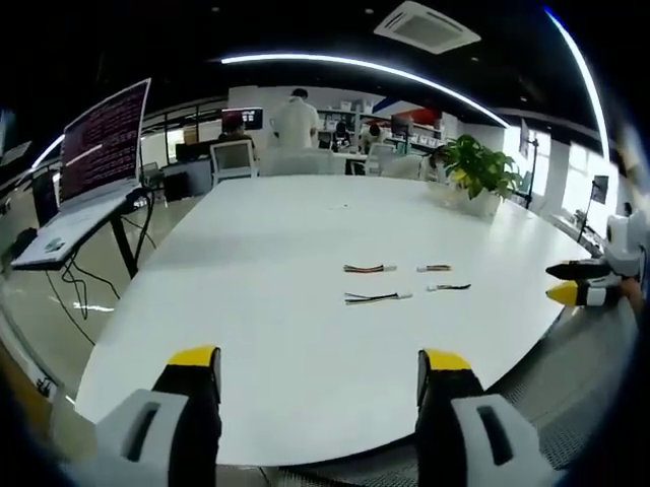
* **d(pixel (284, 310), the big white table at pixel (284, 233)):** 23.3 cm
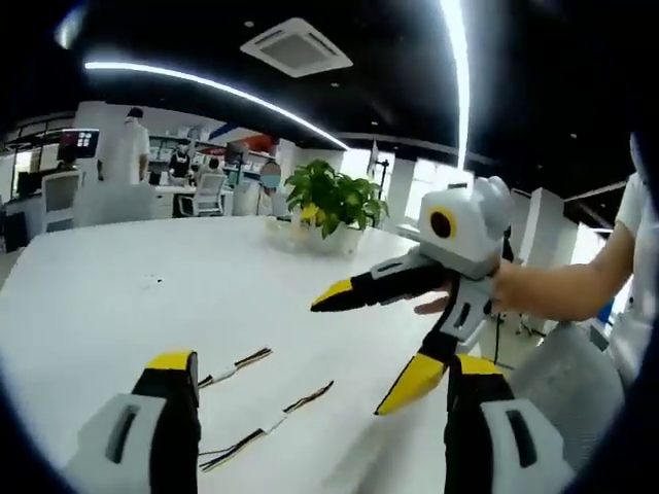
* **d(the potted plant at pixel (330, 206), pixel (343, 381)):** 55.5 cm
